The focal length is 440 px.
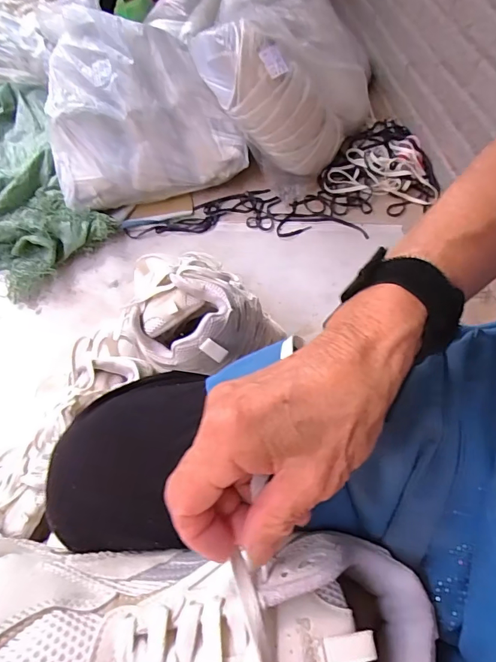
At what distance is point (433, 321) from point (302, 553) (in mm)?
135

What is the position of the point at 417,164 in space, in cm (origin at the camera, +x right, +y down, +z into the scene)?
(36.4, -35.7, 90.4)

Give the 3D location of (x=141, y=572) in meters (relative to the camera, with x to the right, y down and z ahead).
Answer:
(-0.057, 0.128, 0.245)

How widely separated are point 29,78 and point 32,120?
0.182 meters

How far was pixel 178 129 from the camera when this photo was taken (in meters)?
0.919

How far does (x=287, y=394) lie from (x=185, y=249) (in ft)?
2.576

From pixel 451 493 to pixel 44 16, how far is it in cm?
162.2

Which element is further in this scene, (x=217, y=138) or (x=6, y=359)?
(x=217, y=138)

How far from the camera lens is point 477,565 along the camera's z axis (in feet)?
0.779

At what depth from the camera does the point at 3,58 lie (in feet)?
4.205

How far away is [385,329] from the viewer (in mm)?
194

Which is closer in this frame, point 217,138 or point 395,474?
point 395,474

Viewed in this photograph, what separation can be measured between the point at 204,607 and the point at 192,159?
0.889 meters

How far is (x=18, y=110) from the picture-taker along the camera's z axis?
124.2cm

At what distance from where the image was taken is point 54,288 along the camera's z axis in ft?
3.009

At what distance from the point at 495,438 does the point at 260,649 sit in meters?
0.167

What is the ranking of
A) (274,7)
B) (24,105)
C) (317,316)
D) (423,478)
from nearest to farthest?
(423,478) < (317,316) < (274,7) < (24,105)

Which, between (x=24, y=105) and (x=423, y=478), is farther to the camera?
(x=24, y=105)

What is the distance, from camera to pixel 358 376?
0.616 feet

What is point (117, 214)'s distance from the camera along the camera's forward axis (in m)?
0.997

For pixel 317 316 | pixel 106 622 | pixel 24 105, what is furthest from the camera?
pixel 24 105

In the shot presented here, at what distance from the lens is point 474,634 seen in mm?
233

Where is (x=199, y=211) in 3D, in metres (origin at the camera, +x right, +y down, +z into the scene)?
(-0.108, -0.271, 0.979)
